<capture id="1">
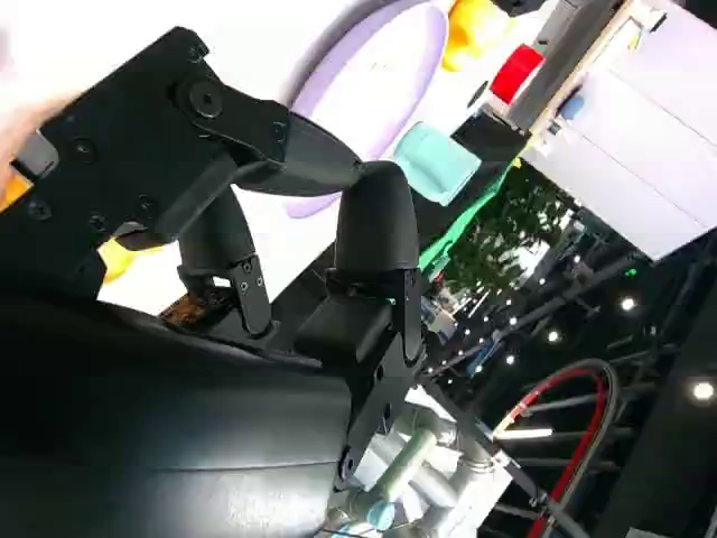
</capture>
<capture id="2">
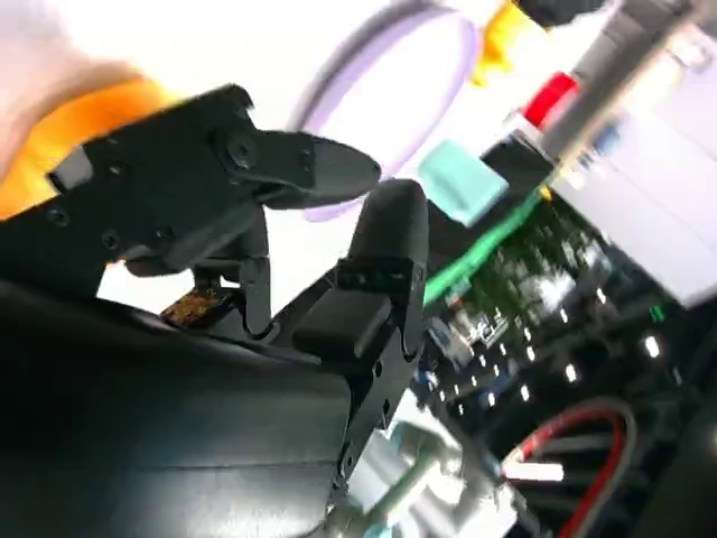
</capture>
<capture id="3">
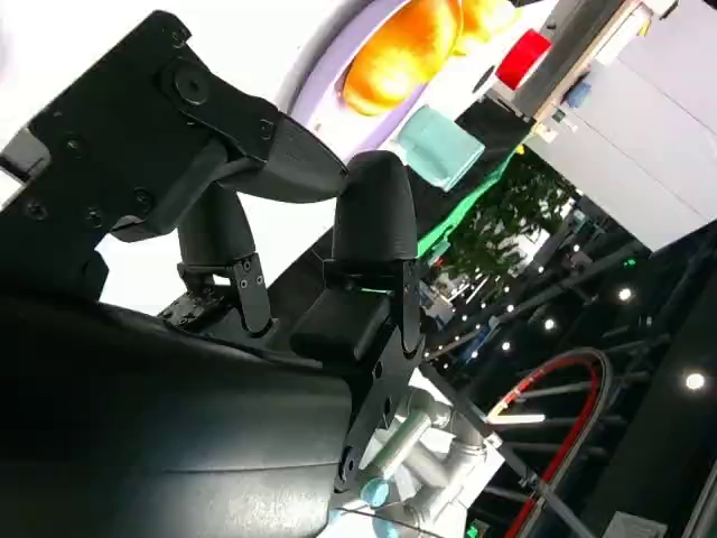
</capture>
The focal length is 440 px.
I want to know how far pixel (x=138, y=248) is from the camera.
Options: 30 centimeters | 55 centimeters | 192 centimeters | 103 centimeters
30 centimeters
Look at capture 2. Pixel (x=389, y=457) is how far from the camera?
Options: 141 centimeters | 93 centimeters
141 centimeters
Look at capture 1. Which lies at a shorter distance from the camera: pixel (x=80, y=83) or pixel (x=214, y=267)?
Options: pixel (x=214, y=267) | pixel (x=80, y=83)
pixel (x=214, y=267)
